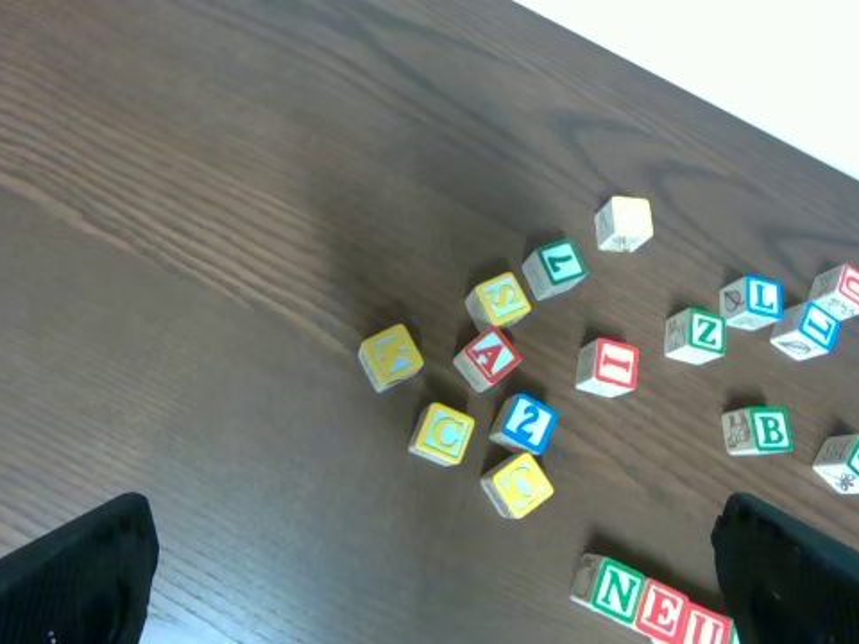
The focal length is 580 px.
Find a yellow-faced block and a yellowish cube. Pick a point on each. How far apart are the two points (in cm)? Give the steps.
Yellow-faced block: at (444, 432), depth ≈ 35.5 cm
Yellowish cube: at (392, 360), depth ≈ 36.2 cm
Offset in the image plane ≈ 5.4 cm
Depth offset = 36.2 - 35.5 = 0.7 cm
Distance = √(offset in the image plane² + depth offset²) = √(5.4² + 0.7²) = 5.4 cm
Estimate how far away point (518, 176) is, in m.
0.455
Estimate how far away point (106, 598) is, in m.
0.083
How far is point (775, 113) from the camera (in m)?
0.503
